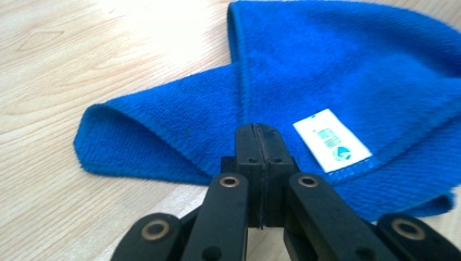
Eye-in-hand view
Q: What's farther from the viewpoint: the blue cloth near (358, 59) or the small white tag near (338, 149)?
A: the blue cloth
